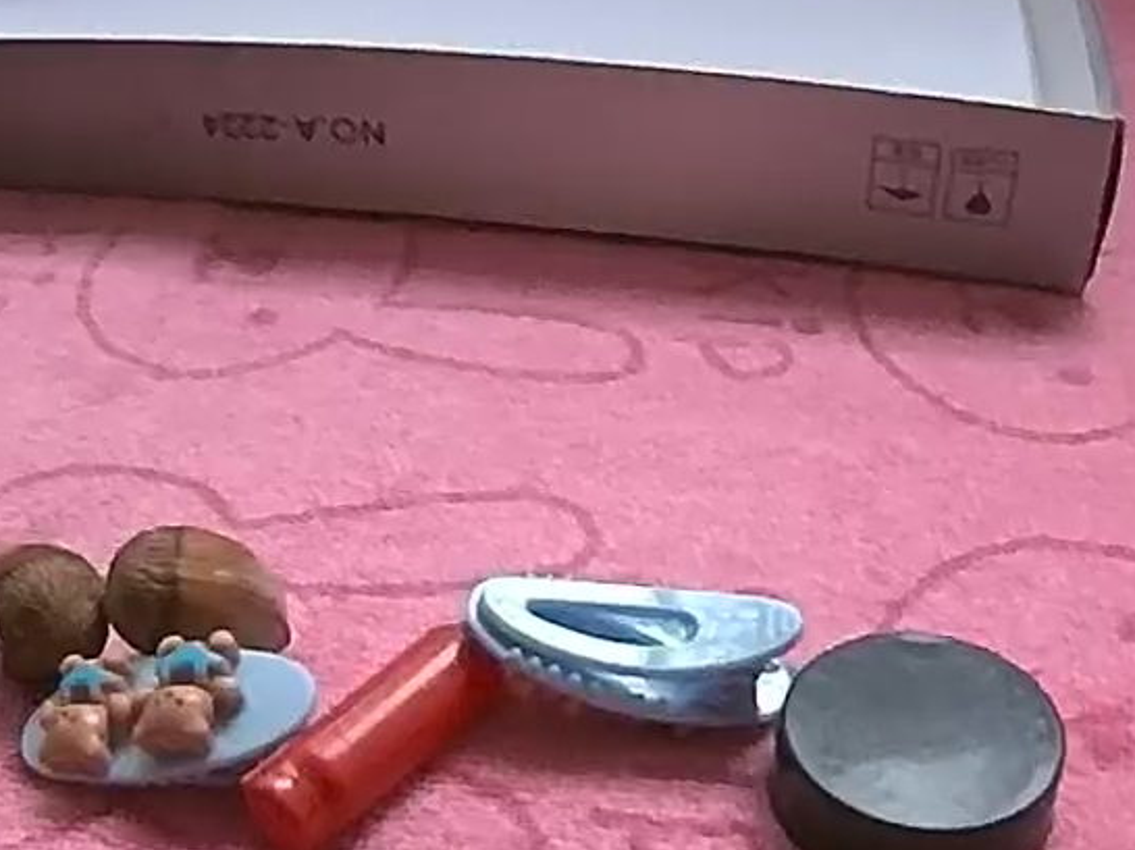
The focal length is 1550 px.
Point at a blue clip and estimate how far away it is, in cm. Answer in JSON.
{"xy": [635, 647], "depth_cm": 18.2}
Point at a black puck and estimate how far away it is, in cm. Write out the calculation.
Location: (919, 761)
Edges: (775, 751), (1060, 783)
Size in the image = √((1060 - 775)² + (783 - 751)²) = 287 px
Physical size ≈ 3.2 cm
Distance from the camera = focal length · physical size / size in the image = 1550 · 3.2 / 287 = 17.3 cm
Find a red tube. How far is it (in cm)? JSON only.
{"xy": [375, 778], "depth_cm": 17.3}
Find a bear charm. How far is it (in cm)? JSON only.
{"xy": [167, 715], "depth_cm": 16.9}
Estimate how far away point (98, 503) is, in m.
0.222
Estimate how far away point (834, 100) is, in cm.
26.4
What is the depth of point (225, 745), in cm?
17.1
